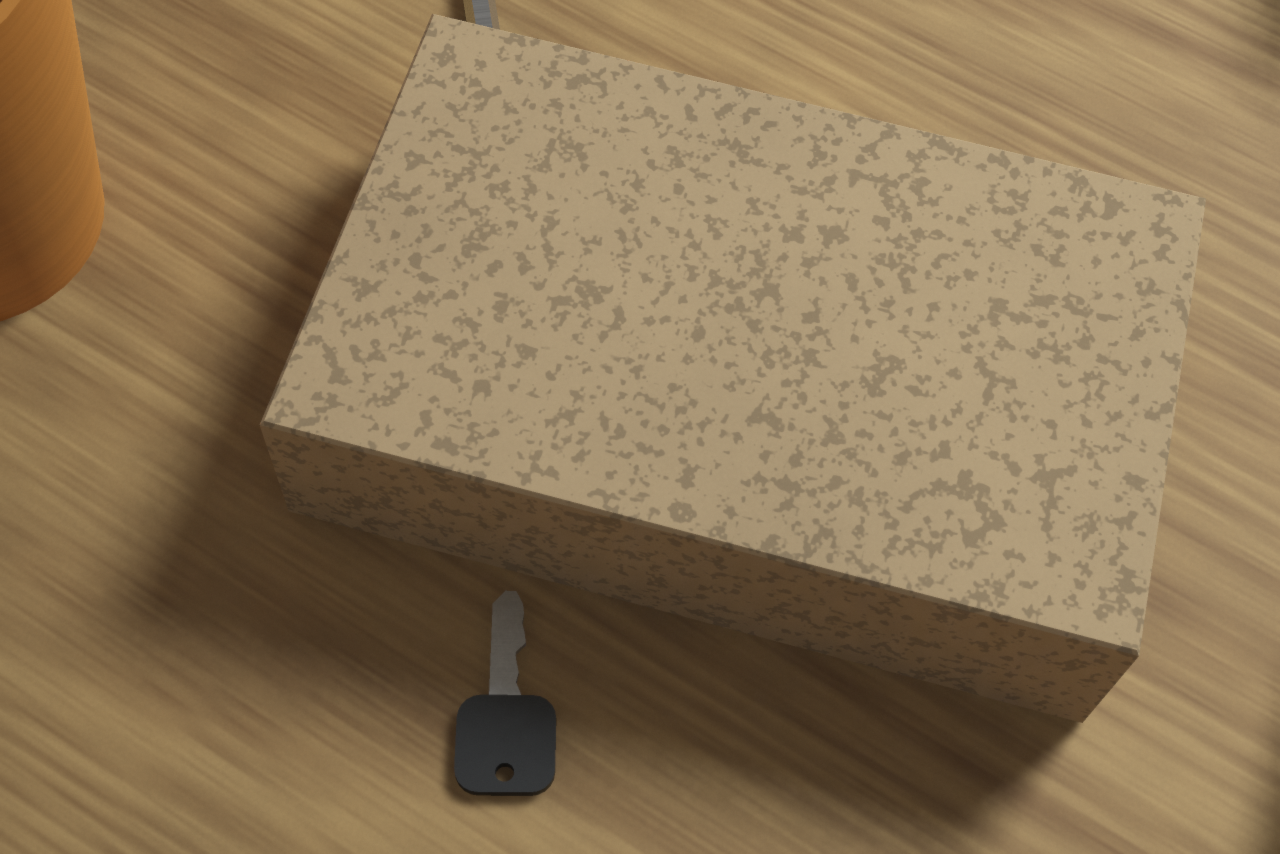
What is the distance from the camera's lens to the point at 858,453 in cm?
35.7

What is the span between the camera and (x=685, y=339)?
0.368 m

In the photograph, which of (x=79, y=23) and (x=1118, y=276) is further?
(x=79, y=23)

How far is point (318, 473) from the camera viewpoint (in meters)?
0.370

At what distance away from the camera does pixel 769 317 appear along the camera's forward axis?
371mm

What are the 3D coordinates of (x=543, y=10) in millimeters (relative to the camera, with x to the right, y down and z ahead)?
(-25, -109, 462)

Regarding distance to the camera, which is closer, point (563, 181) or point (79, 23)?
point (563, 181)

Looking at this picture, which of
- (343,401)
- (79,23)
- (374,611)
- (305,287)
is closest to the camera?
(343,401)

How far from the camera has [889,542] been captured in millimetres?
349

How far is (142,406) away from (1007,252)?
19.8 cm

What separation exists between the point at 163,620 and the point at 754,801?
133 millimetres

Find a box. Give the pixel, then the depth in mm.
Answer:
(751, 366), 366 mm

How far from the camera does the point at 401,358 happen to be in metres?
0.364

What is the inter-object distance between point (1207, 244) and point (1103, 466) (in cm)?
10.5

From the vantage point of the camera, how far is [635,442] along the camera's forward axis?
1.170 feet

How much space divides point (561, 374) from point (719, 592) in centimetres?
5.6

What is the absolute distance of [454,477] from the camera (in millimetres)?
353

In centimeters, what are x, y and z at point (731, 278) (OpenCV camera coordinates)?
(1.9, -3.2, 37.5)
